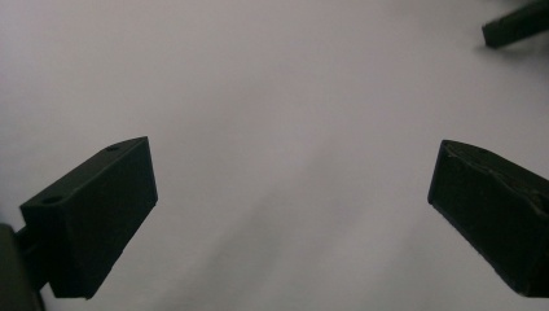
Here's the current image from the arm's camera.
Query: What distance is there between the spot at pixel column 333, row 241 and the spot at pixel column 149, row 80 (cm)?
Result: ~16.9 cm
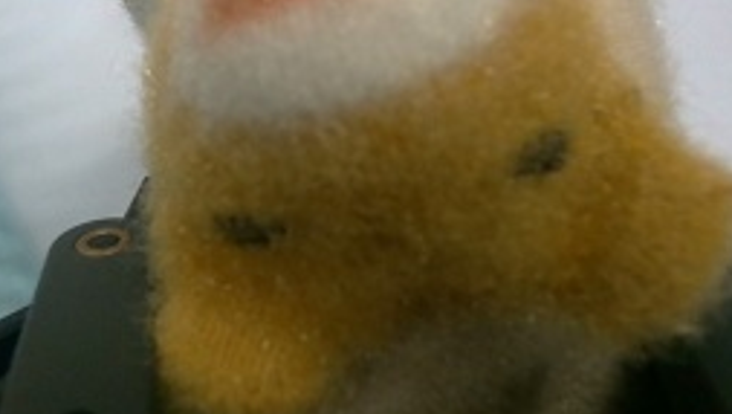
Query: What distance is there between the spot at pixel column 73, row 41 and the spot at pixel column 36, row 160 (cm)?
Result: ~4.7 cm
